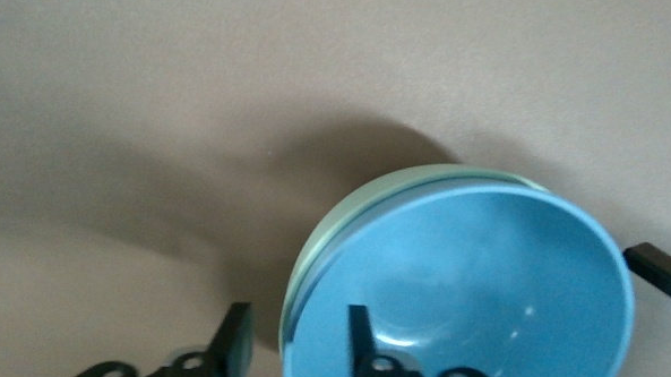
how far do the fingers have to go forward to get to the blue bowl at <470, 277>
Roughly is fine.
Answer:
2 in.
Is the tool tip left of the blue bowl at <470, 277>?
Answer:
Yes.
